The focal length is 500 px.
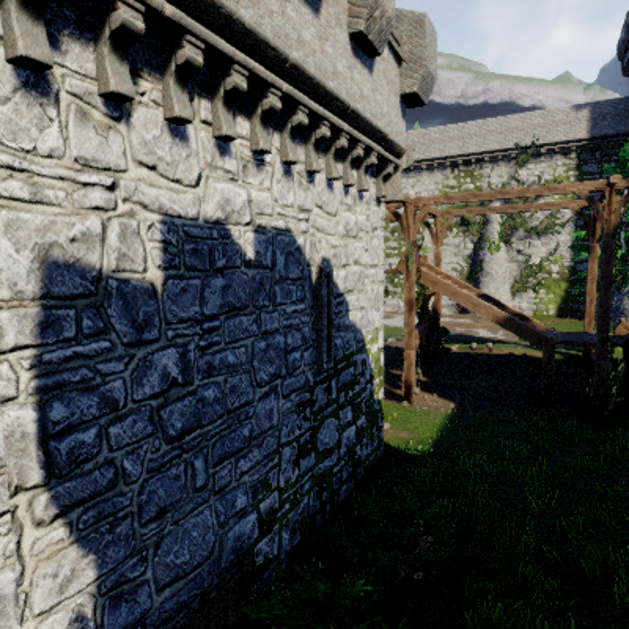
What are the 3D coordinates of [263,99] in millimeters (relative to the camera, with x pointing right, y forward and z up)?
(-787, 7378, 3099)

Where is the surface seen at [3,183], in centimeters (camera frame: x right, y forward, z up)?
(-255, 384, 108)

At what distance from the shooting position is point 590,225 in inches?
902

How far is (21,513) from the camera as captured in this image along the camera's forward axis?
13.1ft

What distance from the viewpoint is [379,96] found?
11834mm

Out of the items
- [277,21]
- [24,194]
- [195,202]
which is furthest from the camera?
[277,21]

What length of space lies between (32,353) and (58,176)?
5.32 ft

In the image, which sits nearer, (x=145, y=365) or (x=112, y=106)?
(x=112, y=106)

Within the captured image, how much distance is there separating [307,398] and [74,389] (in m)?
5.71

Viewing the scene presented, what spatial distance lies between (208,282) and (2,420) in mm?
3264

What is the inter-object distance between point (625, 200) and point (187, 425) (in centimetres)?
1646

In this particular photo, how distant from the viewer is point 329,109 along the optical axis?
9.37 m

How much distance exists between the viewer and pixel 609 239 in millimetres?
17571

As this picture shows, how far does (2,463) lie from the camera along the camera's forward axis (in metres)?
3.80

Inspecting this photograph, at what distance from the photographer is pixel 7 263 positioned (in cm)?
387

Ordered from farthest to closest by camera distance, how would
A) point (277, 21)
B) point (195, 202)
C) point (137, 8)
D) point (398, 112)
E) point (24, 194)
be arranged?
point (398, 112) → point (277, 21) → point (195, 202) → point (137, 8) → point (24, 194)

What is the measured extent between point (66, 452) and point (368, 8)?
9218 mm

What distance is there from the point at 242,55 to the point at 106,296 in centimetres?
368

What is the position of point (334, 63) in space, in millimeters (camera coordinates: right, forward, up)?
(275, 9210, 4415)

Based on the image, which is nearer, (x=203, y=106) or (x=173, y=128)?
(x=173, y=128)

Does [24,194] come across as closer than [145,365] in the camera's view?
Yes

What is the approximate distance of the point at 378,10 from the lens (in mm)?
9970

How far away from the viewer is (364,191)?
1225 cm
